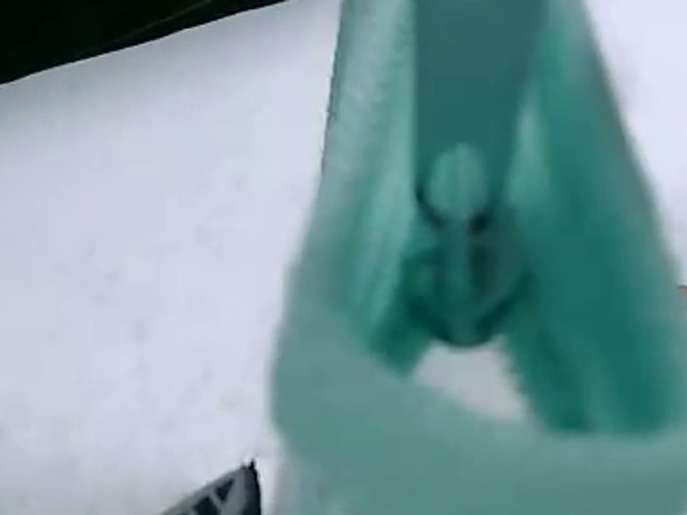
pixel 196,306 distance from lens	351 mm
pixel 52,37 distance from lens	691 mm
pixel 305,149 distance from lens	420 mm
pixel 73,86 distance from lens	475 mm
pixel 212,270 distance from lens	366 mm
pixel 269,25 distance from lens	498 mm
